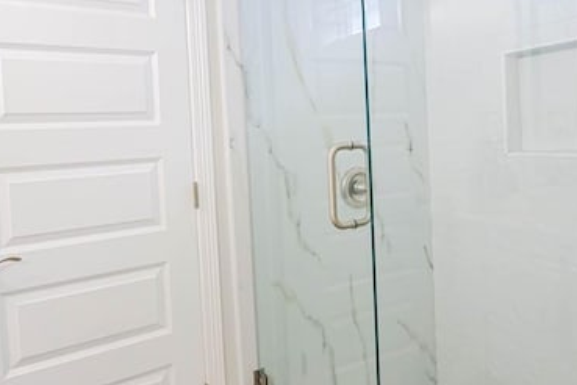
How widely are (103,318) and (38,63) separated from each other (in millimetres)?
863

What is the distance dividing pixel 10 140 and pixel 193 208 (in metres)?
0.62

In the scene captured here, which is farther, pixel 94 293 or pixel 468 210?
pixel 468 210

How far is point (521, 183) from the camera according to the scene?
1760mm

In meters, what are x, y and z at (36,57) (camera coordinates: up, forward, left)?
(0.43, 1.47, 0.78)

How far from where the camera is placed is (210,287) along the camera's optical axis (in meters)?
1.82

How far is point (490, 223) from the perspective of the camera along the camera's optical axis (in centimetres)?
190

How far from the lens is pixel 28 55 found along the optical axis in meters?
1.46

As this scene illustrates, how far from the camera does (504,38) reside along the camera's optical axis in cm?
174

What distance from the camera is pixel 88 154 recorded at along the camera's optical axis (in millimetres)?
1567

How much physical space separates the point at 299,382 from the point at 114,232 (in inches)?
35.8

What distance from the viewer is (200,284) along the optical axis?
1.80 metres

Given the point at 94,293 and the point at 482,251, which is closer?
the point at 94,293

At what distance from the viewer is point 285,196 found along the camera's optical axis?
1830 mm

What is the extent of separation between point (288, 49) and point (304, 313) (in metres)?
1.01

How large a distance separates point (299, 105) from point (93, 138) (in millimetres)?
718

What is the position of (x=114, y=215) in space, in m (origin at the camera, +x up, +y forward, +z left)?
(-0.07, 1.63, 0.59)

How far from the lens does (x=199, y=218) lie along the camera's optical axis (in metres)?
1.77

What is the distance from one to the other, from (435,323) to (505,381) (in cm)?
35

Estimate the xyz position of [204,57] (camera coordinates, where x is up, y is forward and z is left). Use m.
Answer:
(0.51, 1.72, 0.31)

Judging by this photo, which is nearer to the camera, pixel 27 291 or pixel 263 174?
pixel 27 291
